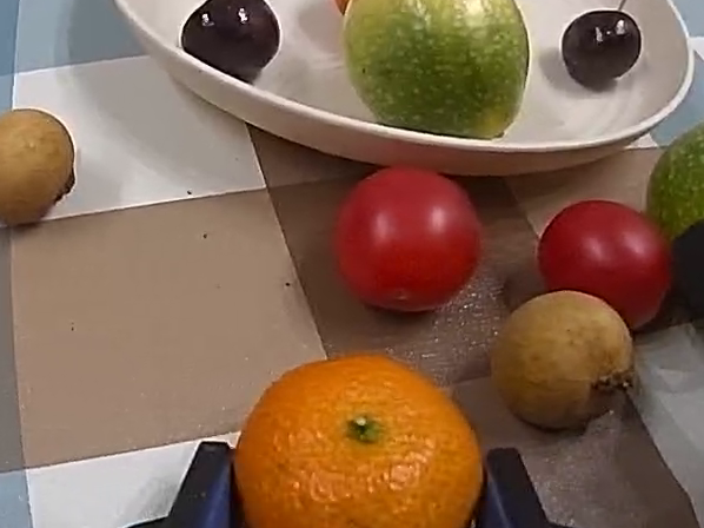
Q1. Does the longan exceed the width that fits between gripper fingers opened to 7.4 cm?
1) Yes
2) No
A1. 2) No

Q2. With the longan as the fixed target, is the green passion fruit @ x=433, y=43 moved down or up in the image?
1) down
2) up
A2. 1) down

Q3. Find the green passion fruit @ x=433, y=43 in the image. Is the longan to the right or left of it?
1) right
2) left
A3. 1) right

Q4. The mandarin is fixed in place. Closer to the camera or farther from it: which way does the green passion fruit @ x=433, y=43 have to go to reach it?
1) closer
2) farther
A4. 1) closer

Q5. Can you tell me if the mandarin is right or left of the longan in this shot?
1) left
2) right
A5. 1) left

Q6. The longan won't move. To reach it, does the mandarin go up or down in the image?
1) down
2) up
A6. 2) up

